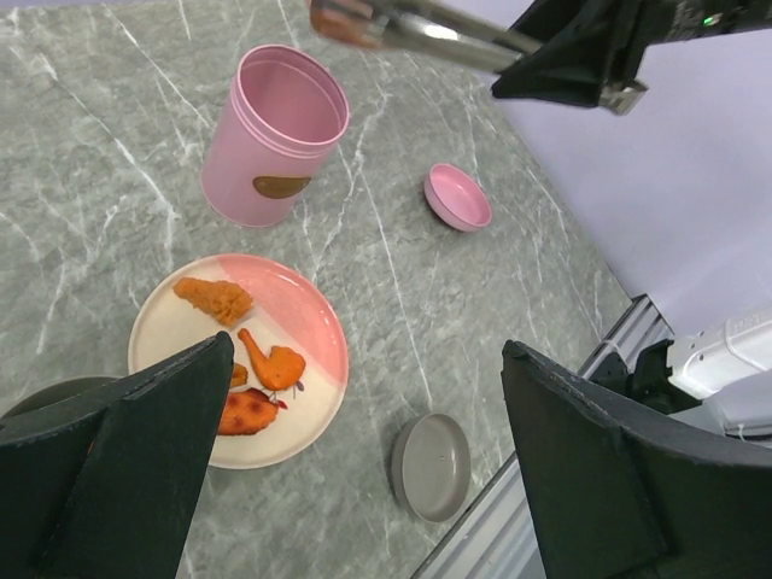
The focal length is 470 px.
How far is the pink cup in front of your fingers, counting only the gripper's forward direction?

37.2 cm

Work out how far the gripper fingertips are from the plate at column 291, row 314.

36.1 cm

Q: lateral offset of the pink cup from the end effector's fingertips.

10.2 cm left

